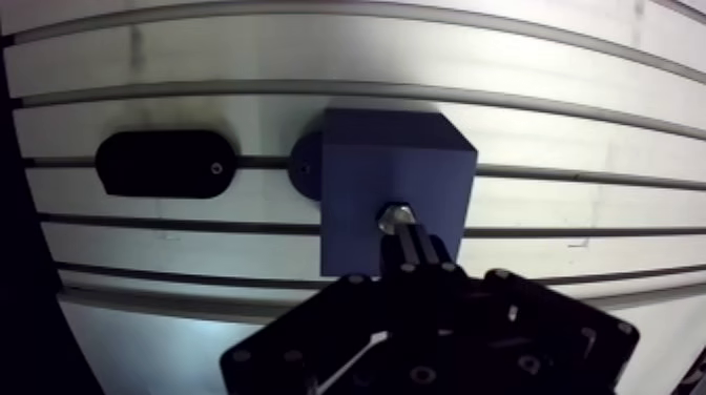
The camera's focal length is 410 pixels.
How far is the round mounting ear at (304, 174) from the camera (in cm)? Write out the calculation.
True size ≈ 3.9 cm
Opposite edges: (304, 136), (304, 196)
Size in the image = 196 - 136 = 60 px
Distance from the camera = focal length · true size / size in the image = 410 · 3.9 / 60 = 26.6 cm
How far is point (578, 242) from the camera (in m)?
0.294
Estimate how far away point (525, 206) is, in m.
0.277
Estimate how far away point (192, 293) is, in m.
0.311
